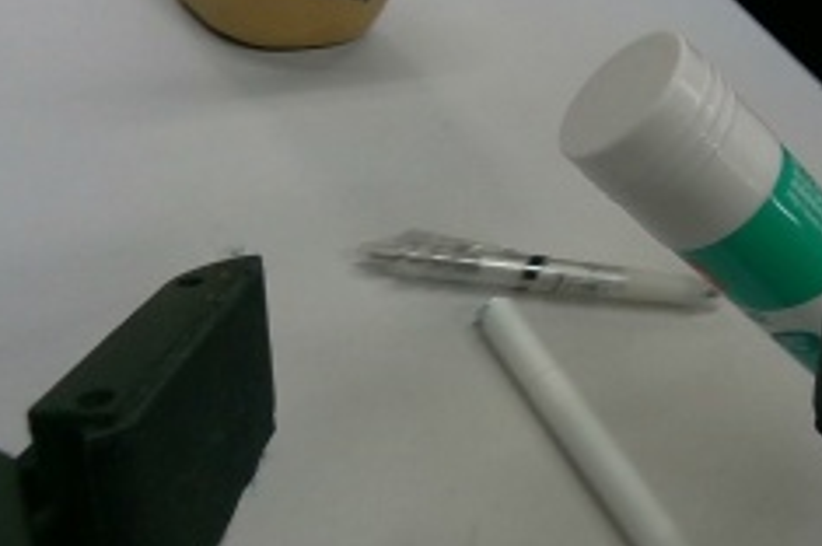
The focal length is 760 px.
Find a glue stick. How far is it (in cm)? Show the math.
Pixel: (662, 138)
Edges: (673, 251), (780, 145)
Size in the image = √((780 − 673)² + (251 − 145)²) = 151 px
True size ≈ 2.4 cm
Distance = focal length × true size / size in the image = 760 × 2.4 / 151 = 12.1 cm
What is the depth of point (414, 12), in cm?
34.0
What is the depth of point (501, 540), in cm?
19.1
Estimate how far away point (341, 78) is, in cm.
28.2
